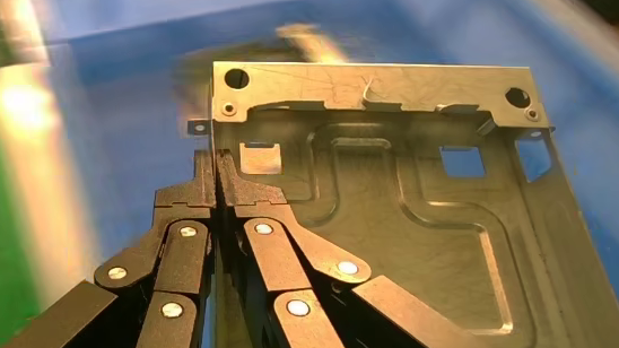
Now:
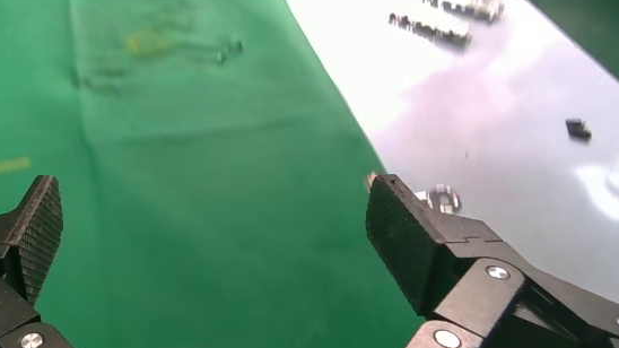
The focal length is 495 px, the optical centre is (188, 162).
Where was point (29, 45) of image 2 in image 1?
out of view
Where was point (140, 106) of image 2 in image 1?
out of view
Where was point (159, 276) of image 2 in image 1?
out of view
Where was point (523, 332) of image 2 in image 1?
on the gripper
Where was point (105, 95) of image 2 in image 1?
out of view
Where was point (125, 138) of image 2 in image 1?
out of view
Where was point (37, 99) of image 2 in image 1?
out of view
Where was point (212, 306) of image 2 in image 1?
out of view
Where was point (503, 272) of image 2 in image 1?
on the gripper
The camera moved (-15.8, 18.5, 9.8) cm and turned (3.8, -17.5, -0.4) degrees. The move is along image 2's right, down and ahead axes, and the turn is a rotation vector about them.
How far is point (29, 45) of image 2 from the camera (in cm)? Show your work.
Same point in image 1: out of view, so can't triangulate
Estimated depth ≈ 50.0 cm
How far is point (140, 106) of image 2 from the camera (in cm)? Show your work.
Same point in image 1: out of view, so can't triangulate
Estimated depth ≈ 45.2 cm
